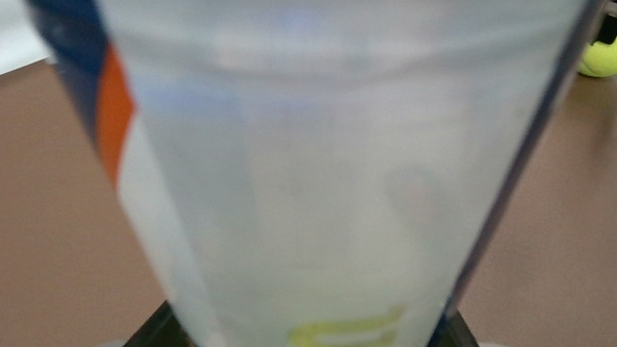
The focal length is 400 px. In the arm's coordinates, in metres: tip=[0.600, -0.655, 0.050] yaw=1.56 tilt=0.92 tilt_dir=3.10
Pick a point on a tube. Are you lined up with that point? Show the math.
Tube: pixel (343, 172)
Where the gripper would land if lowered straight down: (310, 318)
Gap right in the picture: about 0.012 m
Gap up in the picture: about 0.025 m
Picture right, in the arm's axes = (cos(yaw), sin(yaw)) = (cos(1.56), sin(1.56)) = (0.011, 1.000)
Picture up, in the arm's axes = (-sin(yaw), cos(yaw)) = (-1.000, 0.011)
Move = gap right * picture right + gap up * picture up = 0.012 * (0.011, 1.000) + 0.025 * (-1.000, 0.011) = (-0.025, 0.012) m
New position = tip + move = (0.600, -0.655) + (-0.025, 0.012) = (0.575, -0.643) m
Length of the move = sqrt((-0.025)^2 + 0.012^2) = 0.028 m
Lined up (within 0.02 m)? 0.028 >= 0.02, so no
